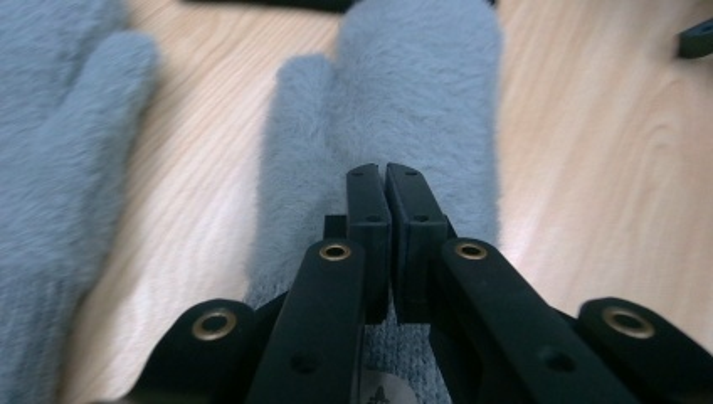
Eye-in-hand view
the spot at pixel <528, 243> distance from viewpoint (mm):
160
distance to the spot at pixel <550, 64> minus distance to the spot at pixel <143, 101> (mm):
51
range the mitten located at <404, 110> to the spot at pixel <17, 150> (mm):
146
nearer item, the spot at pixel <64, 63> vs the spot at pixel <691, 105>:
spot at pixel <64, 63>
Euclidean distance the spot at pixel <550, 64> to the spot at pixel <64, 63> (mm):
239
